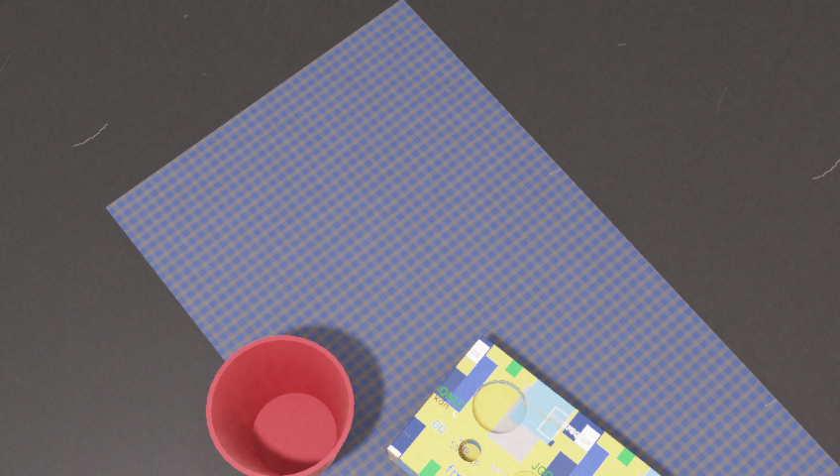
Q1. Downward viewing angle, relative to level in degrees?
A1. 69°

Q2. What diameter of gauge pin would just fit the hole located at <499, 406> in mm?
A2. 36 mm

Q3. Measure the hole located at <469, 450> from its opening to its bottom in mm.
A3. 17 mm

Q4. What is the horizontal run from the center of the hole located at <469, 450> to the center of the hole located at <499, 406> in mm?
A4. 35 mm

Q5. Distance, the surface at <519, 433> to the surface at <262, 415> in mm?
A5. 177 mm

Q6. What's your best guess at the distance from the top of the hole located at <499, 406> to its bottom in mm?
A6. 11 mm

